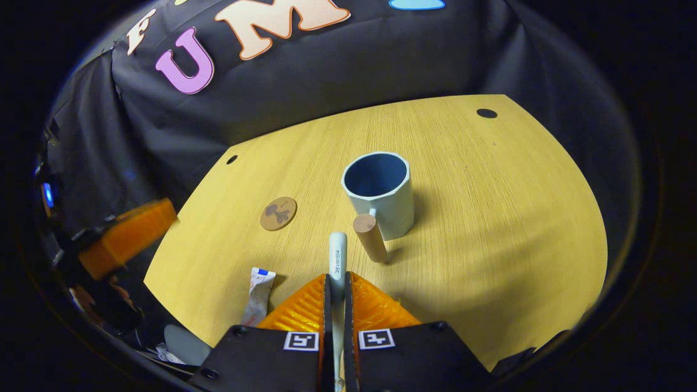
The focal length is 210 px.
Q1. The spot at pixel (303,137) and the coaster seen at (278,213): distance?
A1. I get 32.3 cm.

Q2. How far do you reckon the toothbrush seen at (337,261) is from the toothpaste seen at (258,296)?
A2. Approximately 18.4 cm.

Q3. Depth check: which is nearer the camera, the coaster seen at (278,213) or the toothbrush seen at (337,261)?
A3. The toothbrush is nearer.

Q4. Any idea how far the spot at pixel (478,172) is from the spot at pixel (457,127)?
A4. Close to 17.1 cm.

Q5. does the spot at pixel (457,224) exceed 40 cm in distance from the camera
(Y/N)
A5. N

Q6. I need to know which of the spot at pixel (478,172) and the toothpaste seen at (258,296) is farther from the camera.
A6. The spot at pixel (478,172) is more distant.

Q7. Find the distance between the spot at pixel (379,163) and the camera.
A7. It's 25.1 cm away.

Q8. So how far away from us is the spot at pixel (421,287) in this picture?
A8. Somewhere near 20.7 cm.

